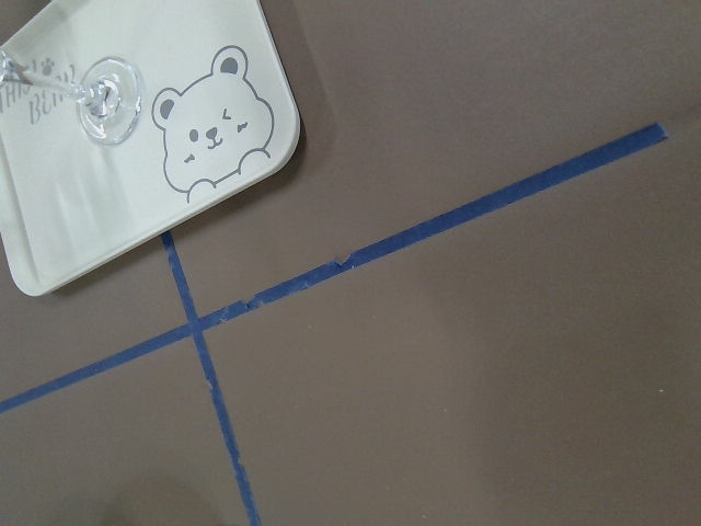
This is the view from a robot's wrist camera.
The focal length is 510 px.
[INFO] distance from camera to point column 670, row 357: 25.9 cm.
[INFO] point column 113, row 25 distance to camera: 40.9 cm.
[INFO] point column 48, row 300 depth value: 44.9 cm.
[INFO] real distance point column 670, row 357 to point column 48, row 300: 47.3 cm.
